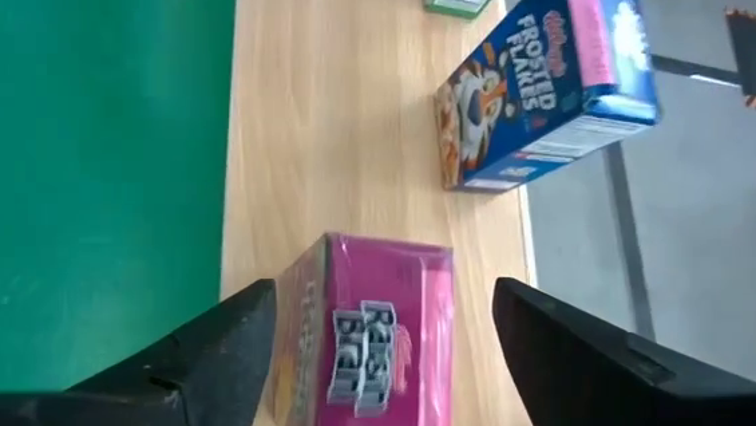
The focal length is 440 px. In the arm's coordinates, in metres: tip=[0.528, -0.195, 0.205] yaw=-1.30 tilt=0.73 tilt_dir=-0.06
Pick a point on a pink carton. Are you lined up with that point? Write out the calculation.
Pink carton: pixel (371, 351)
Spot straight below the gripper: (384, 308)
Offset right in the picture: about -0.004 m
Offset up in the picture: about -0.011 m
Picture right, in the arm's axes = (cos(yaw), sin(yaw)) = (cos(-1.30), sin(-1.30)) = (0.267, -0.964)
Picture up, in the arm's axes = (-sin(yaw), cos(yaw)) = (0.964, 0.267)
Move = offset right * picture right + offset up * picture up = -0.004 * (0.267, -0.964) + (-0.011) * (0.964, 0.267) = (-0.012, 0.001) m
New position = tip + move = (0.528, -0.195) + (-0.012, 0.001) = (0.516, -0.194) m
Length of the move = sqrt((-0.012)^2 + 0.001^2) = 0.012 m
Lined up (within 0.02 m)? 0.012 < 0.02, so yes
